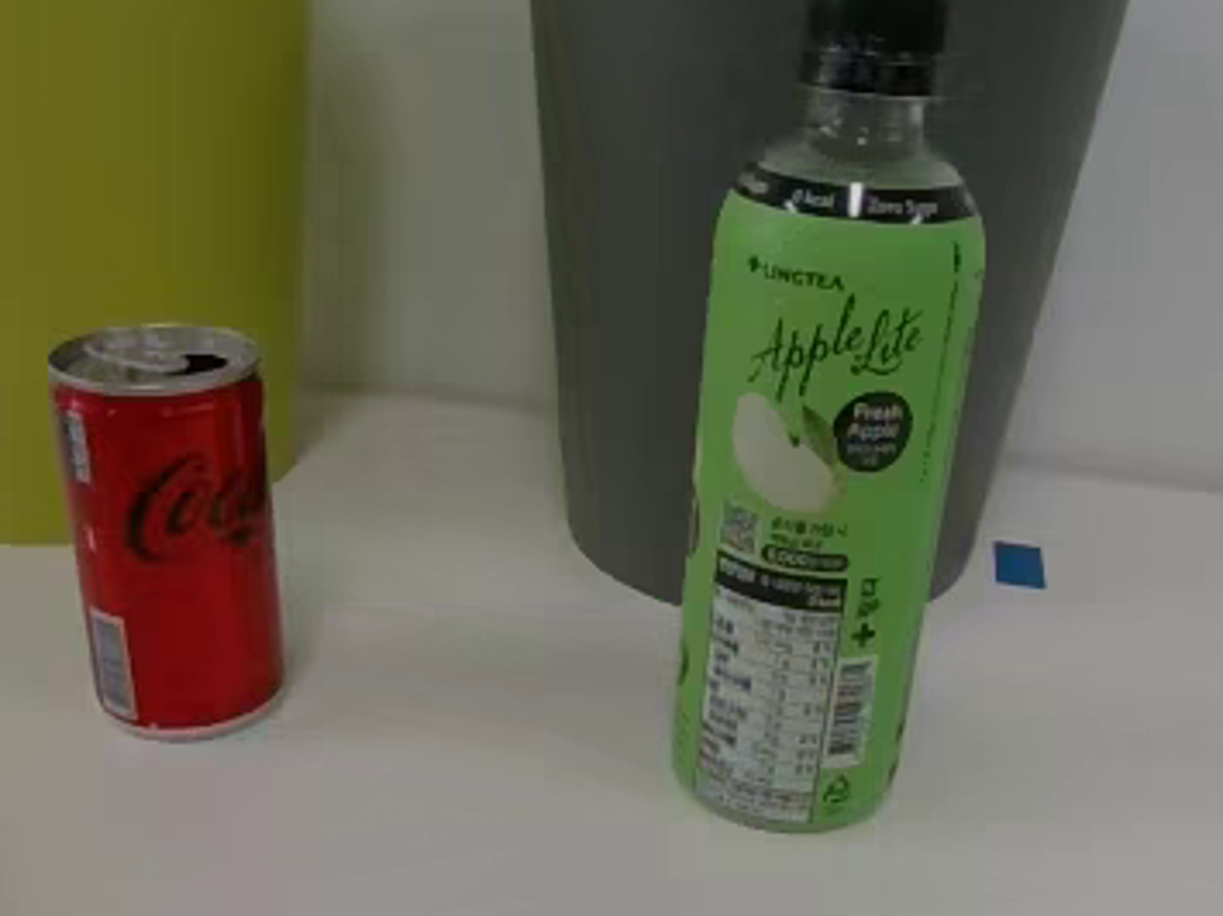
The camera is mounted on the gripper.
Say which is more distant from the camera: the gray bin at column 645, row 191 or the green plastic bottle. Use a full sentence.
For the gray bin at column 645, row 191 versus the green plastic bottle, the deeper object is the gray bin.

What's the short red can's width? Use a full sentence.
Side to side, the width of the short red can is about 2.0 inches.

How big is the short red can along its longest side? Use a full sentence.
In the real world, the longest dimension of the short red can is about 4.4 inches.

